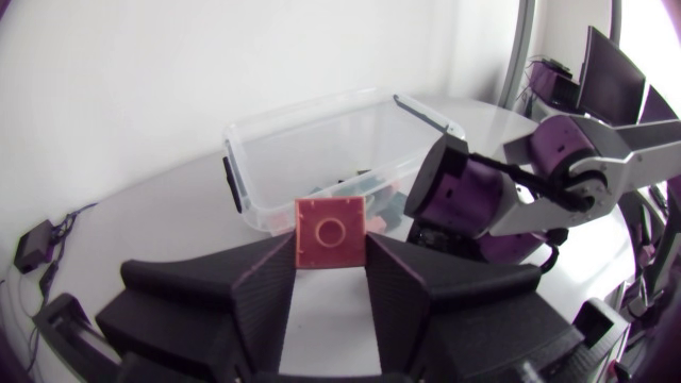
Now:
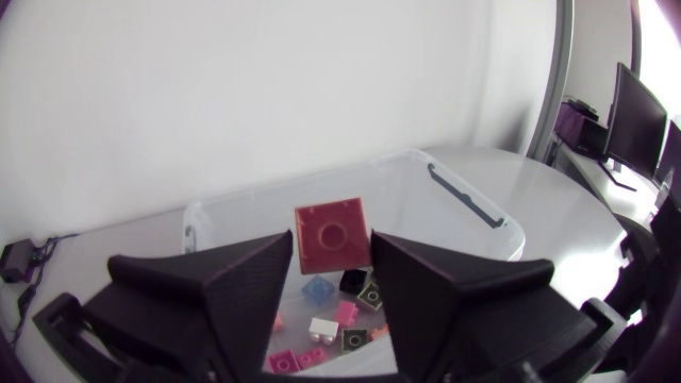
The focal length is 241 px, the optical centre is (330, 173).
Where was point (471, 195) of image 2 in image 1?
[428, 113]
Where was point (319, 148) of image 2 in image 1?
[310, 100]
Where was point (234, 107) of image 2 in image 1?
[239, 70]
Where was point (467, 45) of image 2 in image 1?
[435, 9]
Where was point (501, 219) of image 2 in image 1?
[447, 125]
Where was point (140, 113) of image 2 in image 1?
[160, 82]
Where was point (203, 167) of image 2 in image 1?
[215, 123]
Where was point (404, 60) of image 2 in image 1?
[377, 24]
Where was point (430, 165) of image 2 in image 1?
[395, 96]
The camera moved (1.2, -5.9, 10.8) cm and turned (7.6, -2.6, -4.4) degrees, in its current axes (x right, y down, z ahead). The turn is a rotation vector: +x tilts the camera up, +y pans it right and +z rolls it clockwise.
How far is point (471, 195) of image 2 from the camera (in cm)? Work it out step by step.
Match in image 1: (428, 113)
Lens distortion: too large to triangulate
Depth by eye ≈ 22.9 cm
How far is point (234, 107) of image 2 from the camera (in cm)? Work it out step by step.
Match in image 1: (239, 70)
Lens distortion: too large to triangulate
Depth by eye ≈ 41.8 cm
